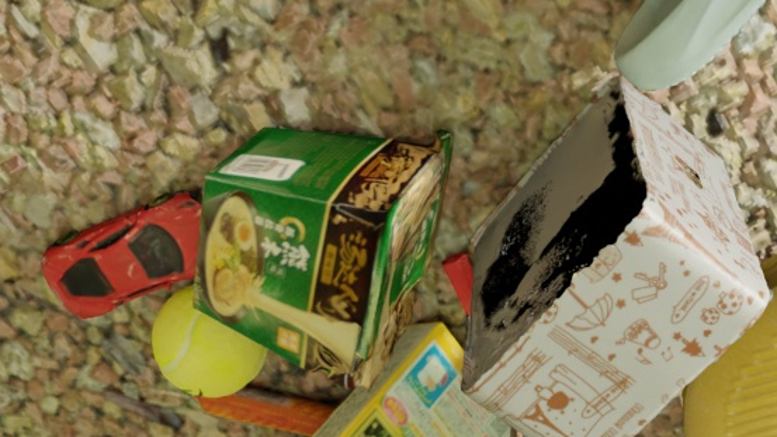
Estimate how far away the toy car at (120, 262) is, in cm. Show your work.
Opposite edges: (45, 280), (200, 218)
Actual span ~ 9.4 cm
Span in pixels = sqrt((200 - 45)**2 + (280 - 218)**2) = 167 px
Focal length ~ 1290 px
Depth = focal length * actual span / span in pixels = 1290 * 9.4 / 167 = 72.6 cm
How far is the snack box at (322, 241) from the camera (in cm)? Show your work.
Opposite edges: (347, 134), (347, 386)
Actual span ~ 13.2 cm
Span in pixels = 386 - 134 = 252 px
Depth = focal length * actual span / span in pixels = 1290 * 13.2 / 252 = 67.6 cm
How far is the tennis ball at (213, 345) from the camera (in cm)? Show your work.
Opposite edges: (162, 305), (252, 381)
Actual span ~ 6.6 cm
Span in pixels = sqrt((252 - 162)**2 + (381 - 305)**2) = 118 px
Depth = focal length * actual span / span in pixels = 1290 * 6.6 / 118 = 72.2 cm
